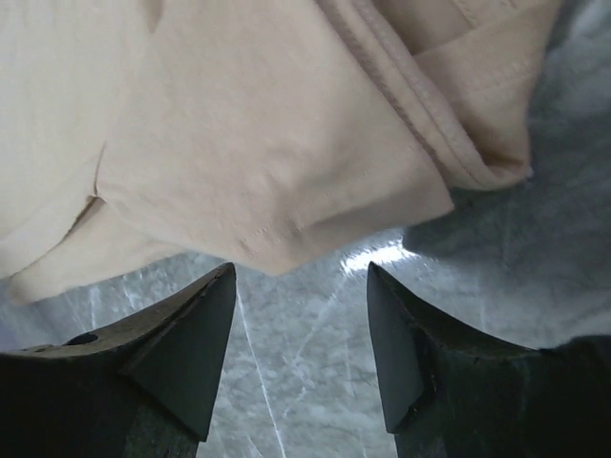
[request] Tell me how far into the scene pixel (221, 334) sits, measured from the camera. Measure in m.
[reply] 0.126 m.
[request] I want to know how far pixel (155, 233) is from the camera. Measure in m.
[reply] 0.221 m.
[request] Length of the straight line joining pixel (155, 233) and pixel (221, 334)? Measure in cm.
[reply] 11.9 cm.
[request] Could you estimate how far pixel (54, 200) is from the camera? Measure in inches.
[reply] 13.0 in.
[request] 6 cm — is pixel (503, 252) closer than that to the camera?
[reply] No.
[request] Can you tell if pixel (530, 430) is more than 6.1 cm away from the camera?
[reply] No.
